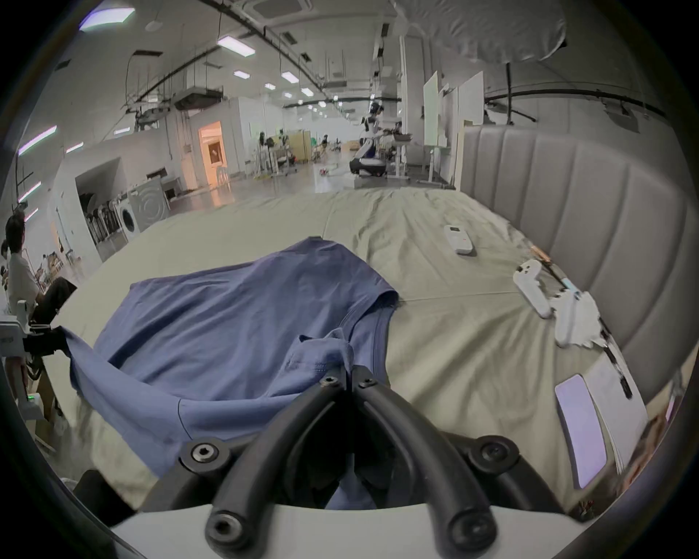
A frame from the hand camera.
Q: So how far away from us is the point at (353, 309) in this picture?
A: 29.7cm
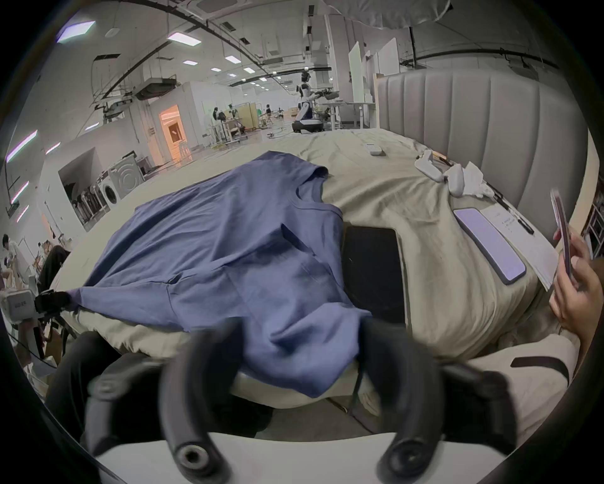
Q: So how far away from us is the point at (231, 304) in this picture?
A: 15.3cm
